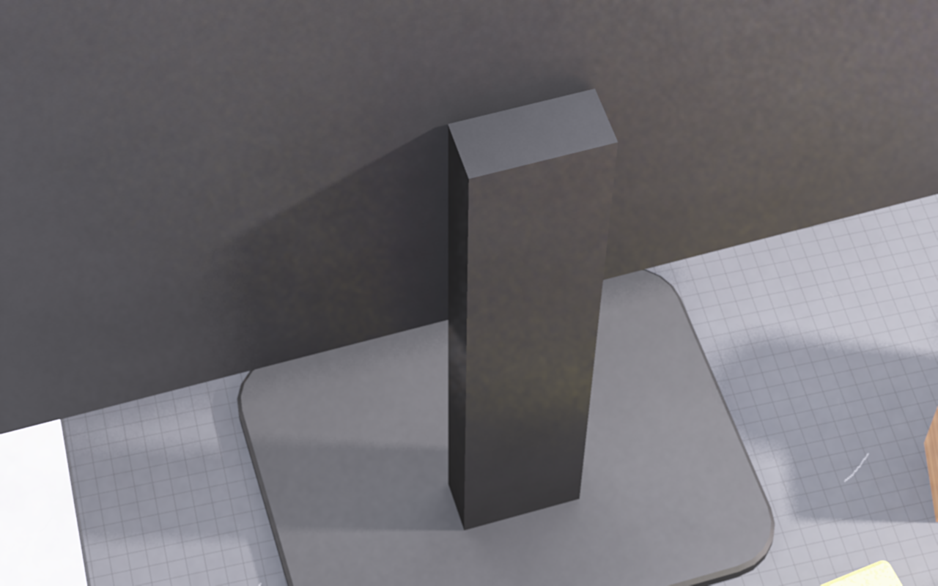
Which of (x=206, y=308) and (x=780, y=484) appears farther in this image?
(x=780, y=484)

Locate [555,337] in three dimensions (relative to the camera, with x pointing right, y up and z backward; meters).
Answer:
(0.034, -0.018, -0.874)

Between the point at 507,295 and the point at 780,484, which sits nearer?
the point at 507,295

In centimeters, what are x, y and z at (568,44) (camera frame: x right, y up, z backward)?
(3.4, 8.6, -76.4)

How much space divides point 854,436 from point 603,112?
1.023 feet

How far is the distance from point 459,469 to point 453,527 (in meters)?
0.05

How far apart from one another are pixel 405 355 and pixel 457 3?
13.37 inches

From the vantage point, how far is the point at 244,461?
1.02 metres

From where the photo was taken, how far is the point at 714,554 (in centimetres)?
98.6

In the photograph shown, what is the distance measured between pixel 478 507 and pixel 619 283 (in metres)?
0.15

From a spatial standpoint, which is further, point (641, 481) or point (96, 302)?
point (641, 481)

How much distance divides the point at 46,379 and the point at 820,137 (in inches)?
12.37

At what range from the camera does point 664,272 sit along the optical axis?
3.546ft

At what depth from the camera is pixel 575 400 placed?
36.30 inches

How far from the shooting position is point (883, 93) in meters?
0.85

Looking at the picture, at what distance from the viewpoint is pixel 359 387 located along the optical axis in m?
1.03

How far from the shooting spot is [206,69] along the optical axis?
716 mm

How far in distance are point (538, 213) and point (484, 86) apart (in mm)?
55

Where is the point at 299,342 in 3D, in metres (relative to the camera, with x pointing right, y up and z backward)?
(-0.067, -0.020, -0.870)

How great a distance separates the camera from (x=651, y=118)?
0.82 meters

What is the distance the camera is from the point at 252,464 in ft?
3.34
